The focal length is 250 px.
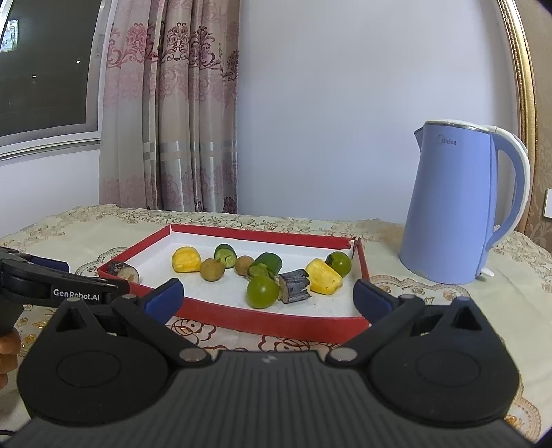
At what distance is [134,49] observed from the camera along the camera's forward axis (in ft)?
2.275

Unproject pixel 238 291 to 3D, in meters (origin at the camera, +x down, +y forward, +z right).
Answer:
(0.088, 0.298, -0.036)

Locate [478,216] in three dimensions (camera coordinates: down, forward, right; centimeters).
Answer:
(-0.2, 26.9, 29.1)

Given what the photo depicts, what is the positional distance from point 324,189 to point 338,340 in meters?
0.937

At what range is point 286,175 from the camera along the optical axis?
1.193 meters

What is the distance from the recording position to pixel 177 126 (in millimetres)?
882

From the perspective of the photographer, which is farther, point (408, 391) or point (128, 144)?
point (128, 144)

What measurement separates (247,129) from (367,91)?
24.77 inches

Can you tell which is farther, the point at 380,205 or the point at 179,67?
the point at 380,205

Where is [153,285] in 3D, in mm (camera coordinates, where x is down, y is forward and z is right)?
(86, 300, -147)

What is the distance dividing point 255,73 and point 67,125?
36.11 inches

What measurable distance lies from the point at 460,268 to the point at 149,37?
1.169m

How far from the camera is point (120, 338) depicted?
53 millimetres

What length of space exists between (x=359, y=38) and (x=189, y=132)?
80.4 cm

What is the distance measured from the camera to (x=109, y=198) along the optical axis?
84.0cm

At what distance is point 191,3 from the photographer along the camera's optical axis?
2.559ft

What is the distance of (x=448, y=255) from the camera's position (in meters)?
0.294

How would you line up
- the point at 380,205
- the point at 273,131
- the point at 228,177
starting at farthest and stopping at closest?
1. the point at 228,177
2. the point at 273,131
3. the point at 380,205

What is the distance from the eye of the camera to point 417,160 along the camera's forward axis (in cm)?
82.8

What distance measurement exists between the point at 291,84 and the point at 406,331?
1186 millimetres

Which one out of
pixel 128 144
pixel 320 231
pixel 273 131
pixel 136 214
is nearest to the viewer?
pixel 320 231

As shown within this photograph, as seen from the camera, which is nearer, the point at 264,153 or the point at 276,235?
the point at 276,235

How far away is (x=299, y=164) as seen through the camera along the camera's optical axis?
114.1cm
